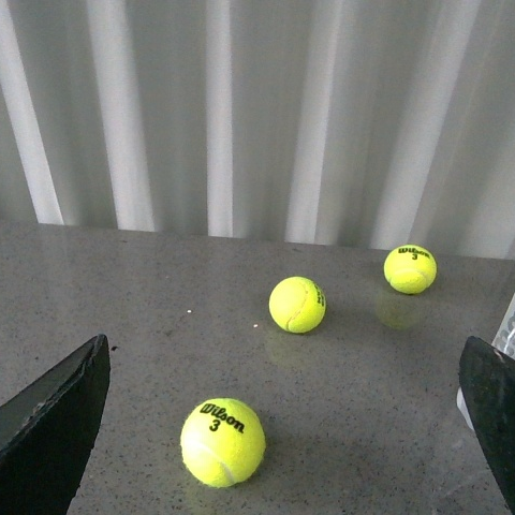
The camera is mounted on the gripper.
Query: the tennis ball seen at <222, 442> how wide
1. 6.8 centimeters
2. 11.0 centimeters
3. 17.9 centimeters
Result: 1
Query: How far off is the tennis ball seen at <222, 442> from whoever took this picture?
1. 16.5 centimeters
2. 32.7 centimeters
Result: 2
